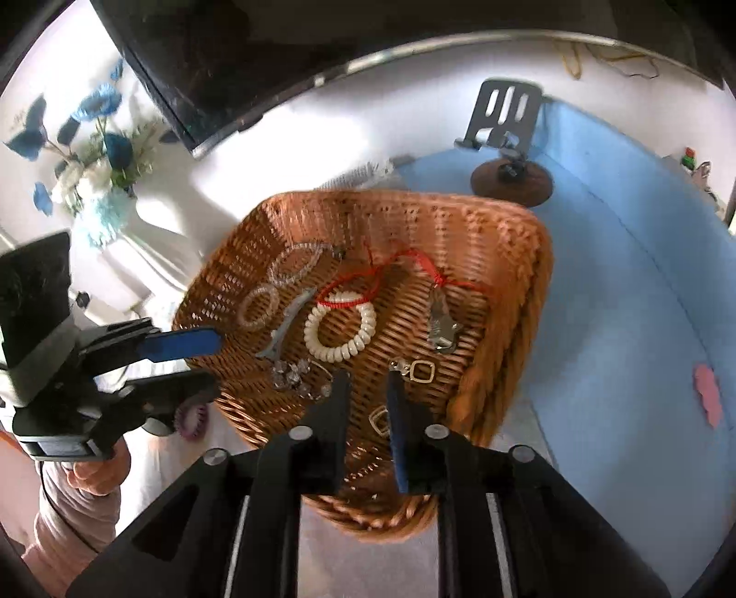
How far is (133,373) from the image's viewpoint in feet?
1.141

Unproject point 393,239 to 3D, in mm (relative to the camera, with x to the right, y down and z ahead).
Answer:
(21, -52, 219)

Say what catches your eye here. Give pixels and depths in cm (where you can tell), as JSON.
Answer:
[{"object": "crystal chain", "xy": [299, 377]}, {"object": "white coil bracelet", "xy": [341, 331]}, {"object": "red cord", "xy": [425, 263]}, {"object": "grey clip", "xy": [281, 329], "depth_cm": 22.1}, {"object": "phone stand", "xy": [508, 138], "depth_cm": 19.9}, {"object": "blue tabletop", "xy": [621, 276]}]

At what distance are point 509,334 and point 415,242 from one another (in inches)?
4.63

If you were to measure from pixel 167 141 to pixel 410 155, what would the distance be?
12.83 inches

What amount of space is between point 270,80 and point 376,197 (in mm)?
139

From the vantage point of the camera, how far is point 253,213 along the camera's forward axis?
0.283 metres

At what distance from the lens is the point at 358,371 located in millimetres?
180

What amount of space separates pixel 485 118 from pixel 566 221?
12.2 cm

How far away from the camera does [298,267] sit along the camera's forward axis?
0.895 ft

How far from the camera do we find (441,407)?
0.500 feet

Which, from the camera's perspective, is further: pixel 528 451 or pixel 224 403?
pixel 224 403

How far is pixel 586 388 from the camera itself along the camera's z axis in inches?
5.23

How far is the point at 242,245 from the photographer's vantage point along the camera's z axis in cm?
27.9

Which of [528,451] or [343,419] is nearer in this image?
[528,451]

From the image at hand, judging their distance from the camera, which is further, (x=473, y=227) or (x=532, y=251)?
(x=473, y=227)

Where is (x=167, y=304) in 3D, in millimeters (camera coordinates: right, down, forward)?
(-336, -2, 394)

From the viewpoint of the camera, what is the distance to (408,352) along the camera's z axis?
179 mm
